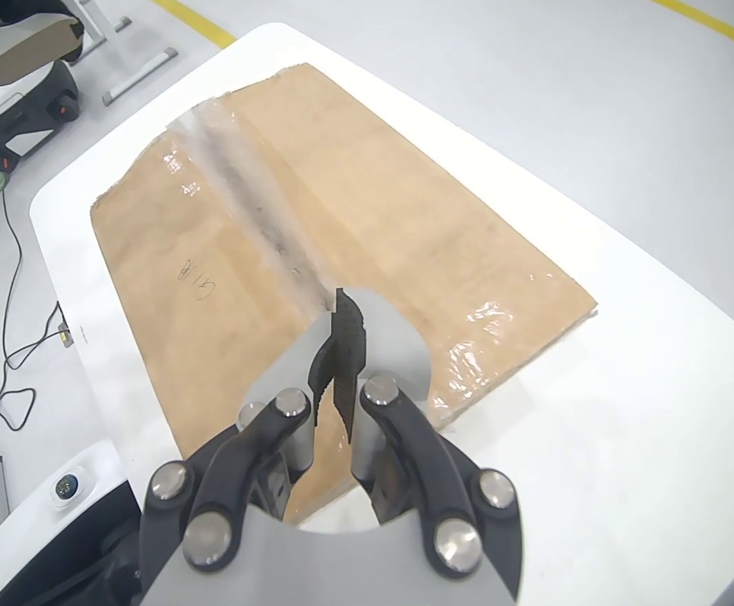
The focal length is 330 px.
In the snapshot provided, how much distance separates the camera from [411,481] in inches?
2.80

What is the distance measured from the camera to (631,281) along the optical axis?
0.35 meters

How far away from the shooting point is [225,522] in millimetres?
56

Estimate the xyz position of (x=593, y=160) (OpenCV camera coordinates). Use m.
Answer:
(0.761, -0.481, 1.132)

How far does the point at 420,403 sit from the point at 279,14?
225.5 cm

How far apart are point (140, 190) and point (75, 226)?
37.4 cm

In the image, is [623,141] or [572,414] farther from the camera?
[623,141]

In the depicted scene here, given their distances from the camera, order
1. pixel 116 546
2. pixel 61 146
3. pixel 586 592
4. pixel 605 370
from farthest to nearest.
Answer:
1. pixel 61 146
2. pixel 116 546
3. pixel 605 370
4. pixel 586 592

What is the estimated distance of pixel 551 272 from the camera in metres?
0.20

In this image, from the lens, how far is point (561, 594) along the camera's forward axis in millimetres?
263

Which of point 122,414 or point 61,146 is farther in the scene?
point 61,146

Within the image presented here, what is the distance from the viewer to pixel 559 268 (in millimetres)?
197

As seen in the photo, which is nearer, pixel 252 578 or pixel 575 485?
pixel 252 578

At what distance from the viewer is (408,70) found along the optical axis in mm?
1394

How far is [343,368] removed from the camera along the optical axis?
10.8 centimetres

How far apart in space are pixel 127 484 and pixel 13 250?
1451mm

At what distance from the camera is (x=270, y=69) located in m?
0.58

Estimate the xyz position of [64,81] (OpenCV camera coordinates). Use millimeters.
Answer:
(-1530, -1133, 1490)

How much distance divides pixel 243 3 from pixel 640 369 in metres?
2.47

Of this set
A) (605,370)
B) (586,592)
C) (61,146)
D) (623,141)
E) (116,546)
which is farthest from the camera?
(61,146)

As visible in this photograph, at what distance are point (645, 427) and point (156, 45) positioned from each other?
2.57m

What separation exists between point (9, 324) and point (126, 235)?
5.090ft

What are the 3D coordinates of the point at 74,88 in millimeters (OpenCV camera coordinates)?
(-1531, -1130, 1555)
